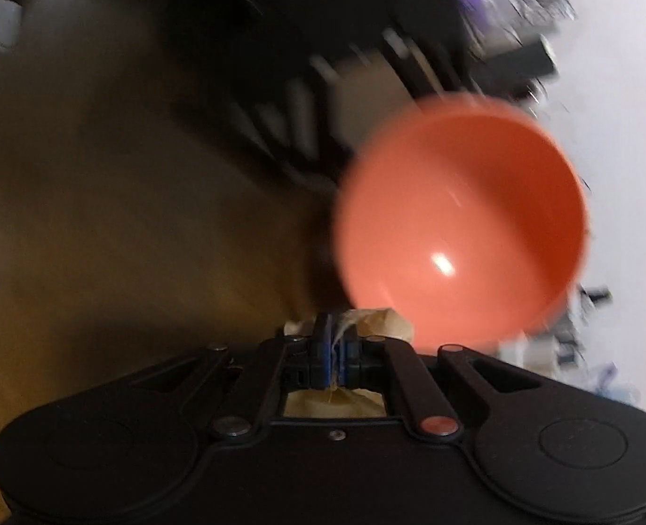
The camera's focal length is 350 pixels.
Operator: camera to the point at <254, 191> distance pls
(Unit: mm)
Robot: 185 millimetres
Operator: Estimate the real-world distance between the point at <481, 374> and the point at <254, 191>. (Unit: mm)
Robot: 147 millimetres
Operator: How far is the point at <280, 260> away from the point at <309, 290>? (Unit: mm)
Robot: 26 millimetres
